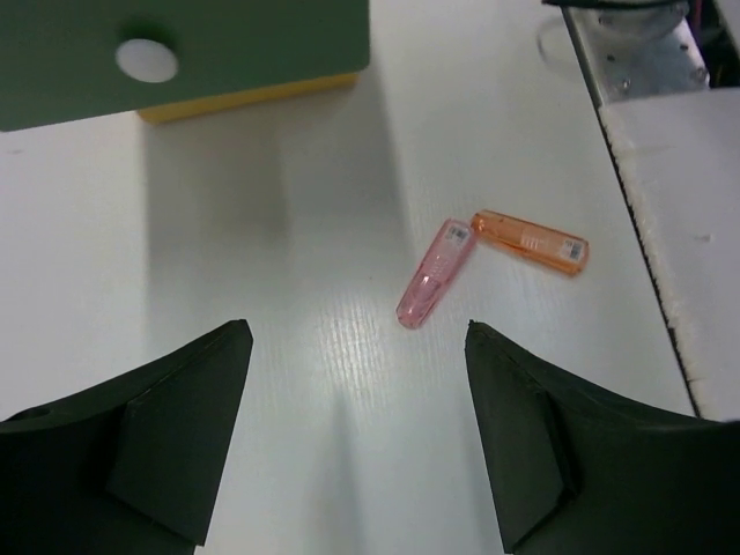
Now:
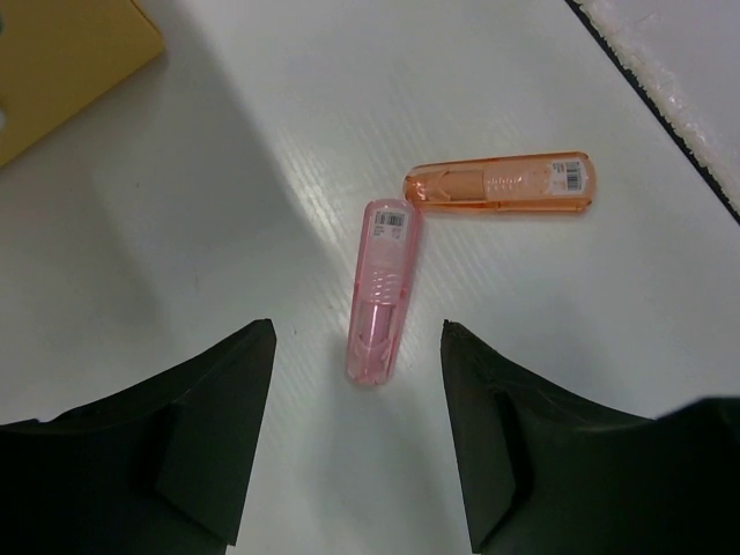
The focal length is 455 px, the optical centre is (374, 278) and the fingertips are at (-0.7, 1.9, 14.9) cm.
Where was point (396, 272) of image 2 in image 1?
[449, 264]
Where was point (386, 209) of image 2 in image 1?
[458, 226]
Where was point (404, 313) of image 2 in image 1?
[444, 292]
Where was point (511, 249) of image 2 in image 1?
[525, 281]
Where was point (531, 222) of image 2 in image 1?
[541, 269]
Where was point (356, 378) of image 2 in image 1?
[401, 317]
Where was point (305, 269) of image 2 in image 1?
[390, 246]
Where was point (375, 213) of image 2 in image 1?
[450, 225]
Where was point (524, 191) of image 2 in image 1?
[543, 248]
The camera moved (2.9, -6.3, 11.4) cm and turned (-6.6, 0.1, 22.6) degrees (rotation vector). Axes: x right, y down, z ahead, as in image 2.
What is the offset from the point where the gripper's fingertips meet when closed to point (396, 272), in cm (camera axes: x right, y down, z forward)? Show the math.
Same point in image 1: (449, 264)
Lens distortion: small
With the camera's turn undone = (449, 264) rotated by (6.6, -0.1, -22.6) degrees = (428, 184)
Disparity in y = 184 - 272 = -88 px
Pixels from centre = 184 - 278 = -94 px
Depth = (focal length · move down - pixels from centre · move ahead) / disparity = (455 · (-6.3) - (-94) · 11.4) / (-88) = (-2866.5 - (-1071.6)) / (-88) = -1794.9 / (-88) = 20.4 cm
Right of the camera = (x - centre x) · depth / focal length = (396 - 374) · 20.4 / 455 = 1.0 cm
Down from the camera = (y - centre y) · depth / focal length = (272 - 278) · 20.4 / 455 = -0.3 cm
From the fingertips = (right, down, depth) - fingertips = (1.0, -0.3, 20.4) - (-0.7, 1.9, 14.9) = (1.7, -2.2, 5.5) cm
Between the fingers? no
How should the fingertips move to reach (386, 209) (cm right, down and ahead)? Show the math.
Same point in image 1: (458, 226)
Lens distortion: small
With the camera's turn undone = (458, 226) rotated by (6.6, -0.1, -22.6) degrees = (422, 144)
Disparity in y = 144 - 209 = -65 px
Pixels from centre = 144 - 278 = -134 px
Depth = (focal length · move down - pixels from centre · move ahead) / disparity = (455 · (-6.3) - (-134) · 11.4) / (-65) = (-2866.5 - (-1527.6)) / (-65) = -1338.9 / (-65) = 20.6 cm
Right of the camera = (x - centre x) · depth / focal length = (386 - 374) · 20.6 / 455 = 0.5 cm
Down from the camera = (y - centre y) · depth / focal length = (209 - 278) · 20.6 / 455 = -3.1 cm
From the fingertips = (right, down, depth) - fingertips = (0.5, -3.1, 20.6) - (-0.7, 1.9, 14.9) = (1.2, -5.0, 5.7) cm
Between the fingers? no
